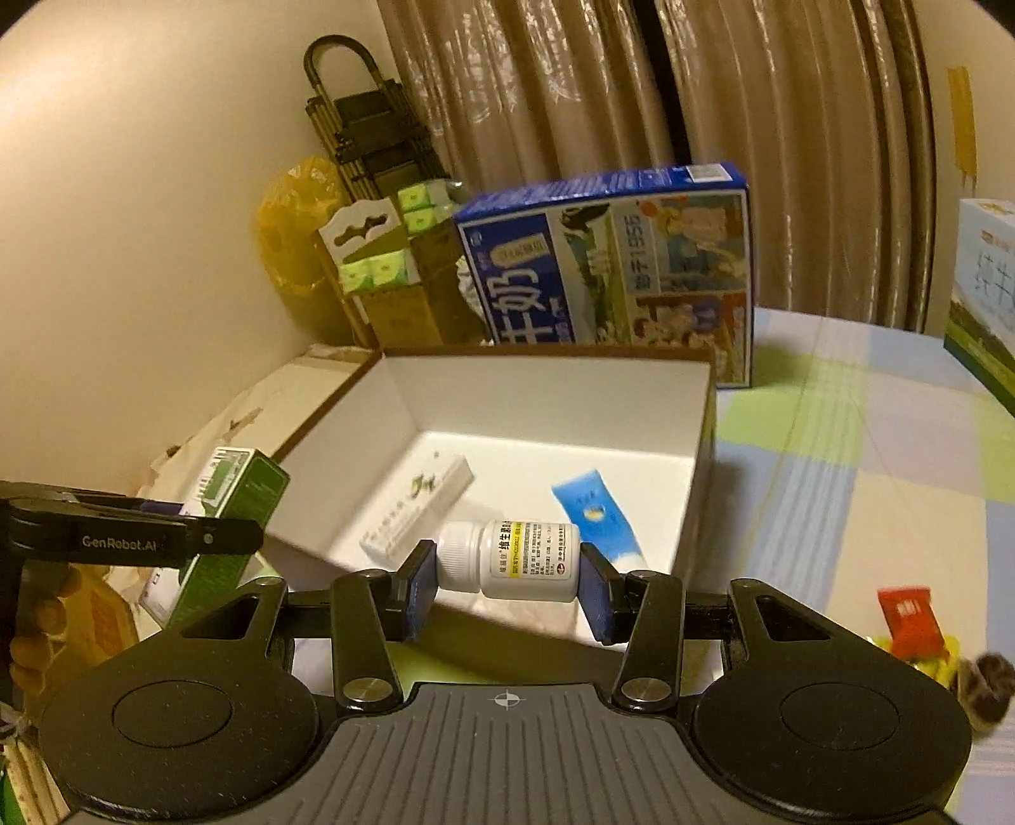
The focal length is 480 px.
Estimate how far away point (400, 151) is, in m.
1.71
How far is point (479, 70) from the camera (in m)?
1.38
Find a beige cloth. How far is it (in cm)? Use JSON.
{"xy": [523, 90], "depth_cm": 136.4}
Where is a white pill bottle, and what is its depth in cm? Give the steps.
Position in the image: (505, 560)
Opposite edges: (506, 598), (509, 521)
Apparent size = √((509 − 506)² + (598 − 521)²) = 77 px
Real size ≈ 2.2 cm
Depth = focal length × real size ÷ apparent size = 480 × 2.2 ÷ 77 = 13.7 cm
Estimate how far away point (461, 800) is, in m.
0.04
